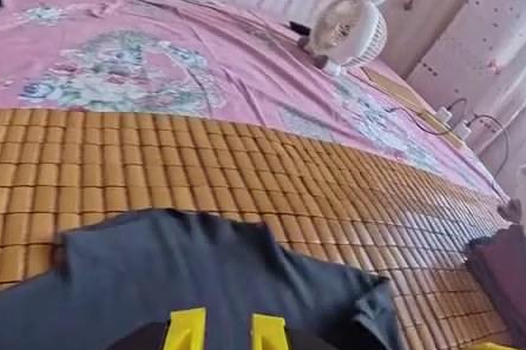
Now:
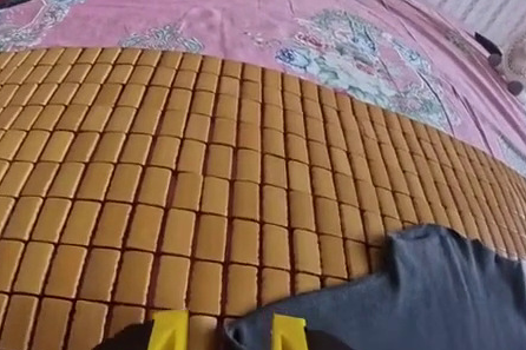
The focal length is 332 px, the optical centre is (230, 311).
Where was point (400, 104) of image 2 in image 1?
[147, 103]
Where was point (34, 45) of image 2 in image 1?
out of view
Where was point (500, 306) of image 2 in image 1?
[243, 274]
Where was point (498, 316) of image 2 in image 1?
[234, 279]
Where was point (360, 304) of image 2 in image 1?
[26, 303]
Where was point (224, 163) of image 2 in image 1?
out of view
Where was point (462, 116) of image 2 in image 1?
[231, 97]
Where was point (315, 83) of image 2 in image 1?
[49, 108]
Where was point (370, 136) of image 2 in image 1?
[94, 141]
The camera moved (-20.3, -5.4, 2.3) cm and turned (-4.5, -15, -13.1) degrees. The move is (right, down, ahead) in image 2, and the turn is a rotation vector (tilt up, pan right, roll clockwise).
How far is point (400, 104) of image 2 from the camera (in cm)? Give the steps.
In image 1: (147, 103)
Lens distortion: too large to triangulate
Estimated depth ≈ 43.6 cm
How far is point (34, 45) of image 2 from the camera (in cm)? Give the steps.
In image 1: out of view, so can't triangulate
Estimated depth ≈ 33.1 cm
